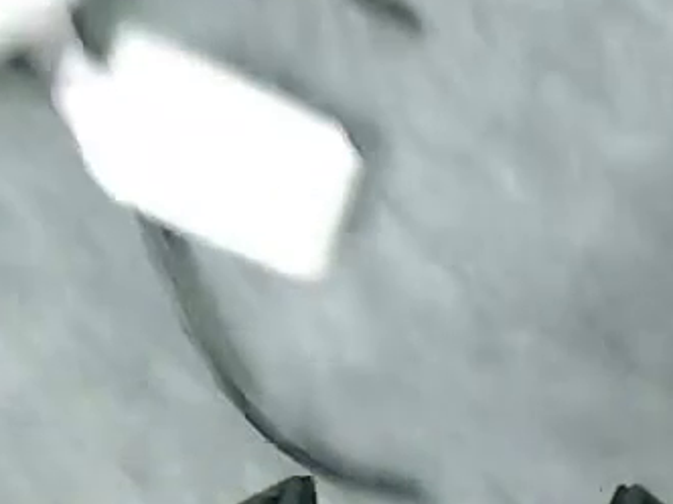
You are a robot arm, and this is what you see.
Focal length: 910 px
the outlet socket @ <209, 150> long side - 0.068 meters.
the outlet socket @ <209, 150> est. width - 0.036 meters.
